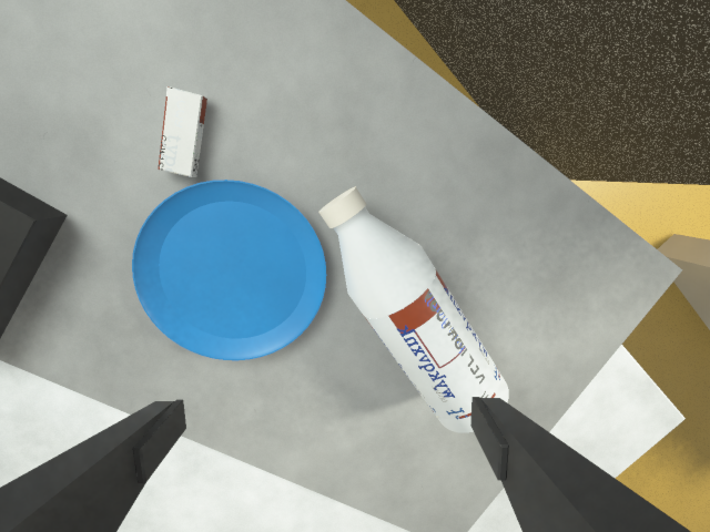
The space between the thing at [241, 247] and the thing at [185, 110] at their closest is 0.5cm.
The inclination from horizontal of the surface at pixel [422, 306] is 13°.
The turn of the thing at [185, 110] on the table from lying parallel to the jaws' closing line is 76°.
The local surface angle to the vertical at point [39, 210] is 0°.
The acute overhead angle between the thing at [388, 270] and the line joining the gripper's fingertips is 57°.
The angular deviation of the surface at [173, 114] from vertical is 90°.
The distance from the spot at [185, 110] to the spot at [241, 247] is 9.8cm.
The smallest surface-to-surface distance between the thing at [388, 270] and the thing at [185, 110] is 8.9cm.
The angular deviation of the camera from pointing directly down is 16°.
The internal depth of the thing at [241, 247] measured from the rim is 0.7cm.
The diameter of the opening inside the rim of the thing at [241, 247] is 13.6cm.
